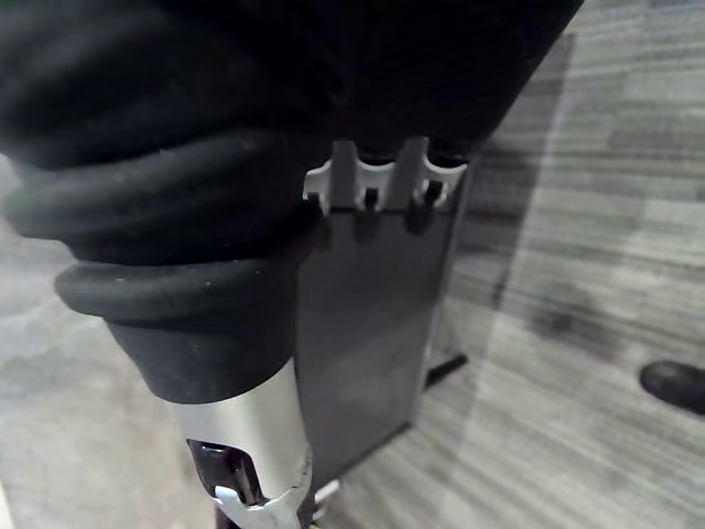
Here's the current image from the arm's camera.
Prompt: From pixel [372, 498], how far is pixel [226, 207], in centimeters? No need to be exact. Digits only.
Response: 122

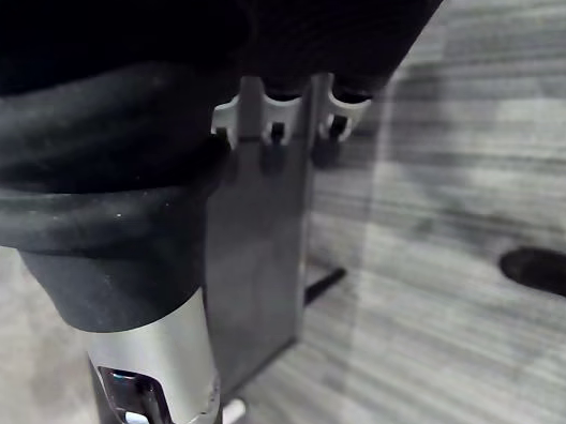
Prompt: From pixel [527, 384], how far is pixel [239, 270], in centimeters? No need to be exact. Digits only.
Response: 54

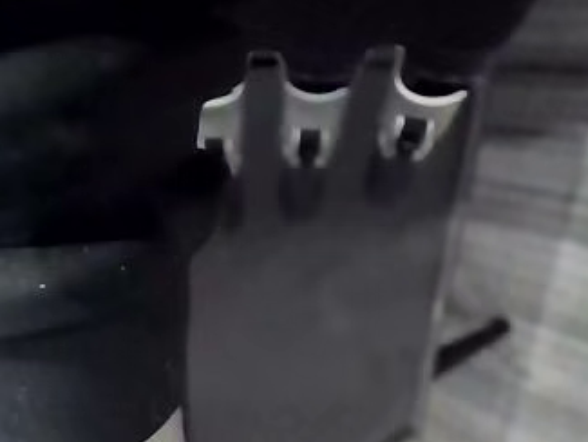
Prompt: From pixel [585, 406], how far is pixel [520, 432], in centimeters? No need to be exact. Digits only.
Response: 10

